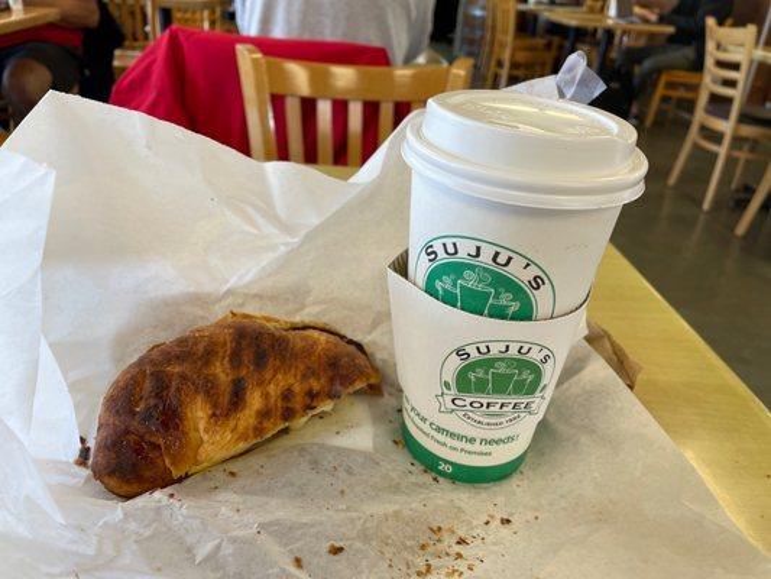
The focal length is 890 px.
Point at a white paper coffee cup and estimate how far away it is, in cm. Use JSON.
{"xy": [515, 200], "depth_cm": 33.4}
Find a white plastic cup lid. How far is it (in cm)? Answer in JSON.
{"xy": [527, 151], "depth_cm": 33.3}
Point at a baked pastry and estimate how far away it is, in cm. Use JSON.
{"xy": [219, 397], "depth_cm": 38.3}
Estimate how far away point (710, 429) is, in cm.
42.1
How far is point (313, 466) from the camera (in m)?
0.396
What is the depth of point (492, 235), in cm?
34.7
